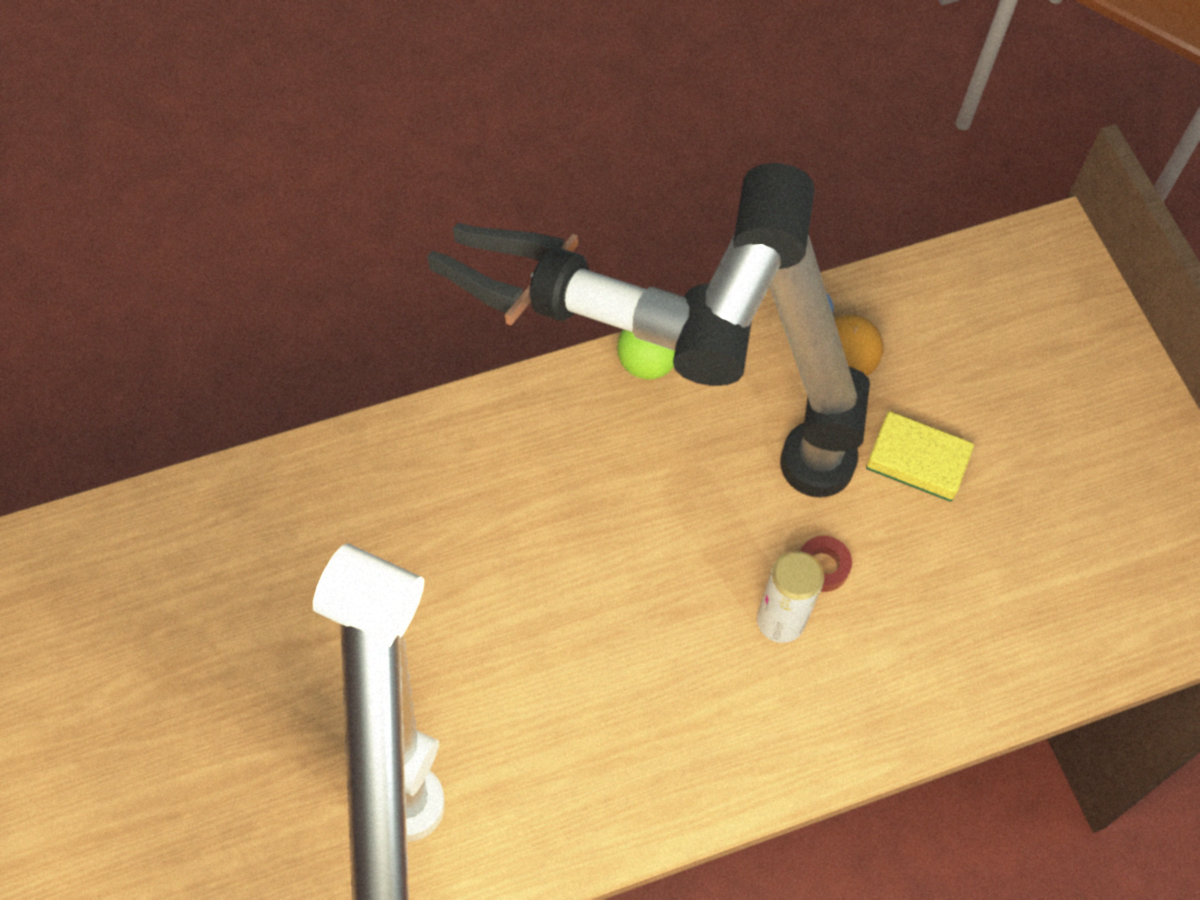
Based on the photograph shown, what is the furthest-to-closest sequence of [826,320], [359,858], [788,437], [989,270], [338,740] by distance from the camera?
[989,270]
[788,437]
[338,740]
[826,320]
[359,858]

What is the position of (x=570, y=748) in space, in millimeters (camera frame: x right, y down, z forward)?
(-30, 309, 1757)

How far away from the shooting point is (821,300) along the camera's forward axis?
159.3 centimetres

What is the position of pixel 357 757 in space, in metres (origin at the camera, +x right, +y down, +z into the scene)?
(-0.176, 0.224, 1.236)

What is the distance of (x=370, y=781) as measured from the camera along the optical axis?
1237 mm

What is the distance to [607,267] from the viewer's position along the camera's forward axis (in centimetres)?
304.6

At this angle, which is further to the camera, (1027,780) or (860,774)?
(1027,780)

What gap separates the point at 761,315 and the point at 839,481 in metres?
0.24

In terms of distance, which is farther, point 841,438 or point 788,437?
point 788,437

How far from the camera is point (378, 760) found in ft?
4.05

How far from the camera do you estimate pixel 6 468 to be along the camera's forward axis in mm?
2826

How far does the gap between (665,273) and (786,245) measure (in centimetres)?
157.5

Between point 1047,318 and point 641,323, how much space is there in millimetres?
688

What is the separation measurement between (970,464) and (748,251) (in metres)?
0.56

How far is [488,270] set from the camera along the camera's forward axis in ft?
9.95

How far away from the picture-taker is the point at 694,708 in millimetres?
1781

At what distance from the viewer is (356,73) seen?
3.22 m
